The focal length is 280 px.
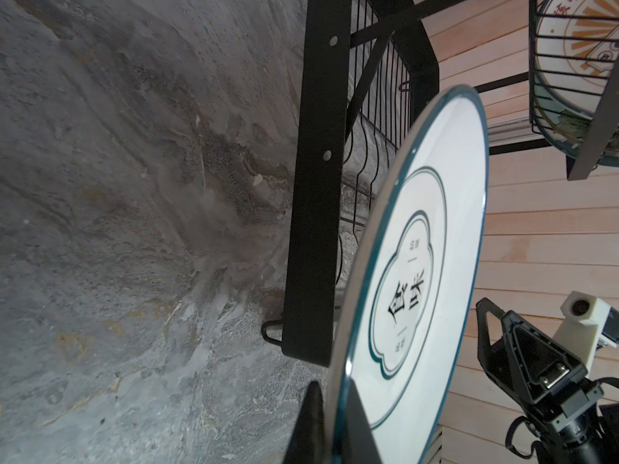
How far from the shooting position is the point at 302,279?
225mm

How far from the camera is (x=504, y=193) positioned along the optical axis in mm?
708

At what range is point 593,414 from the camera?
0.869 ft

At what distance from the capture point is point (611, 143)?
0.257 meters

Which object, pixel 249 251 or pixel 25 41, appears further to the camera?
pixel 249 251

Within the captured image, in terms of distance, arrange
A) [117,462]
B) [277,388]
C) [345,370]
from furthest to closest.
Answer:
[277,388]
[117,462]
[345,370]

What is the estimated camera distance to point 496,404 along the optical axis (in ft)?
2.051

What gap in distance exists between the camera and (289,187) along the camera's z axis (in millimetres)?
279

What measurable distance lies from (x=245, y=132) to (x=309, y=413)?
0.212 metres

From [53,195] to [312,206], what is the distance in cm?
15.0

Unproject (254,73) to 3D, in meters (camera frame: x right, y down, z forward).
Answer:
(-0.046, -0.128, 0.249)

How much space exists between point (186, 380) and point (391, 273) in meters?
0.159

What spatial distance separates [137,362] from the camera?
0.579ft

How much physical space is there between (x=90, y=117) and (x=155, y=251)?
0.076 m

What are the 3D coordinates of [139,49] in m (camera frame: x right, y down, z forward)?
(-0.102, -0.104, 0.182)

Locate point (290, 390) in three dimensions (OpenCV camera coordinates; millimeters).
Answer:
(-17, 144, 273)

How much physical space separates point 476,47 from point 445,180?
56.4 centimetres

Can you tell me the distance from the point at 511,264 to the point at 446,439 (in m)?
0.443

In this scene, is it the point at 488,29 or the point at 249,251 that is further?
the point at 488,29

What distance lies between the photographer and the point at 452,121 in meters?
0.126

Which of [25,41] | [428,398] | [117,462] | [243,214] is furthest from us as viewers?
[243,214]

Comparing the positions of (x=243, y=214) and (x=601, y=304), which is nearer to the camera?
(x=243, y=214)

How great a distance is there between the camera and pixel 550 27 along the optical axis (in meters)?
0.229
